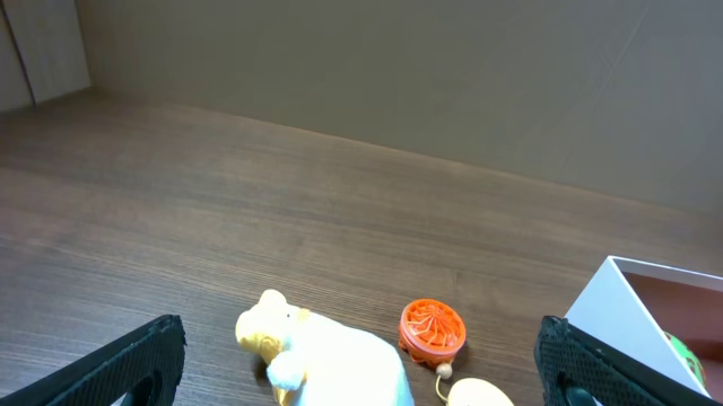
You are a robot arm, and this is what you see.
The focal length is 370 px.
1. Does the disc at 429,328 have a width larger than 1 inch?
Yes.
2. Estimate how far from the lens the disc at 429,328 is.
11.3 inches.
